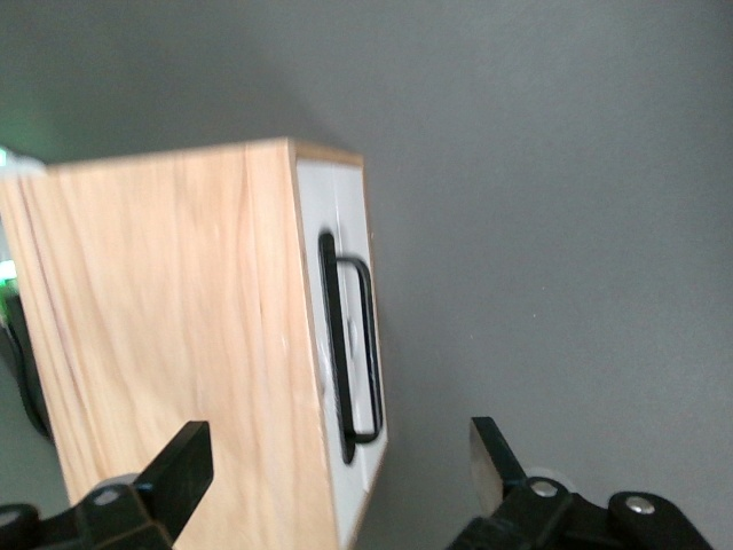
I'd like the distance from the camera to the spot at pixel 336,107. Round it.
49 centimeters
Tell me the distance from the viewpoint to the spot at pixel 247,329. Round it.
33 centimeters
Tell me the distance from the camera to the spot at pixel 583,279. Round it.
47 centimeters
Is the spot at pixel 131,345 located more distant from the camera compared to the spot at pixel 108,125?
No
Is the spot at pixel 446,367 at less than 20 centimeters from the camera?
No
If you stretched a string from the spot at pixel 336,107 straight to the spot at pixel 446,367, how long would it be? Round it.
32 centimeters
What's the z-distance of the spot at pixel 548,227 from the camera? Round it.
47 centimeters
